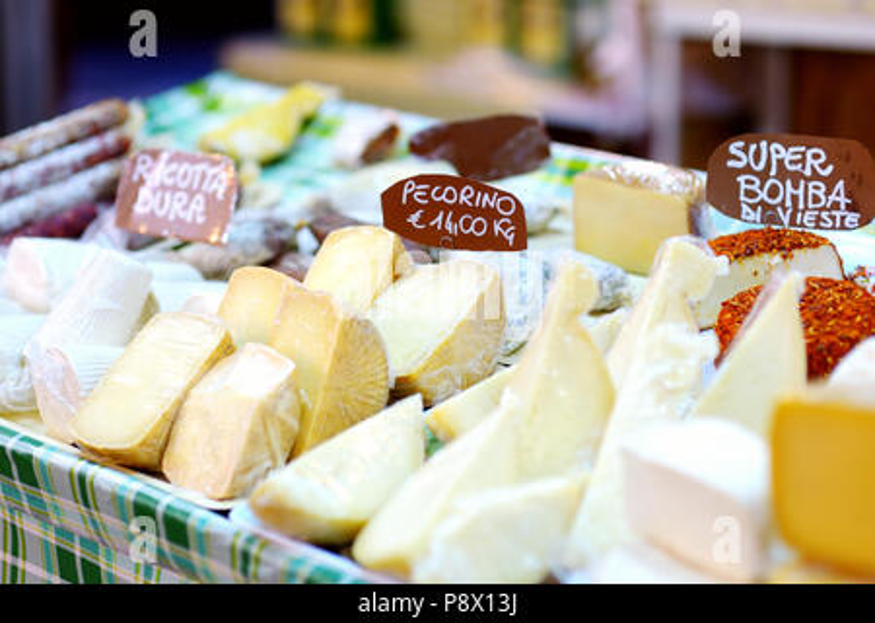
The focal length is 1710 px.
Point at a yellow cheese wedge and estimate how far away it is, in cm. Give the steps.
Position in the image: (560, 382)
Endpoints: (551, 474), (574, 263)
Apparent size = sqrt((574 - 551)^2 + (474 - 263)^2) = 212 px
Actual size ≈ 14.9 cm
Depth = focal length * actual size / apparent size = 1710 * 14.9 / 212 = 120.2 cm
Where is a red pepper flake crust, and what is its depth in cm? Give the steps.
Position in the image: (767, 242)
Endpoints: (710, 244), (827, 240)
Apparent size = sqrt((827 - 710)^2 + (244 - 240)^2) = 117 px
Actual size ≈ 10.4 cm
Depth = focal length * actual size / apparent size = 1710 * 10.4 / 117 = 152.0 cm
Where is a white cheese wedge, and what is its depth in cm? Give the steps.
Position in the image: (630, 419)
Endpoints: (574, 567), (687, 324)
Apparent size = sqrt((687 - 574)^2 + (567 - 324)^2) = 268 px
Actual size ≈ 18.7 cm
Depth = focal length * actual size / apparent size = 1710 * 18.7 / 268 = 119.3 cm
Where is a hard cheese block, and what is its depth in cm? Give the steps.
Position in the image: (345, 477)
Endpoints: (273, 526), (420, 425)
Apparent size = sqrt((420 - 273)^2 + (526 - 425)^2) = 178 px
Actual size ≈ 12.8 cm
Depth = focal length * actual size / apparent size = 1710 * 12.8 / 178 = 123.0 cm
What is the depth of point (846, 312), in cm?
133.4
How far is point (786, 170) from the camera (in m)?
1.49
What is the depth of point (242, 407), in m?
1.26
